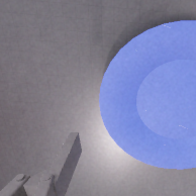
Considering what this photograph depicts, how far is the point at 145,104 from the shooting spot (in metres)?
0.236

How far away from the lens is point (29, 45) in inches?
9.28

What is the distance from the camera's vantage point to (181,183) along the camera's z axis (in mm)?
283

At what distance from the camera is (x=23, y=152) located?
0.302 m

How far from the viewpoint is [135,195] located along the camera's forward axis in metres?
0.307

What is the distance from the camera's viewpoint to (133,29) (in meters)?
0.208

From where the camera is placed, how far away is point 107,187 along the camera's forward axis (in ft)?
1.011

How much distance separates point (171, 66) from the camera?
0.212m

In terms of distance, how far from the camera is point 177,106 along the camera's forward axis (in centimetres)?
22.9
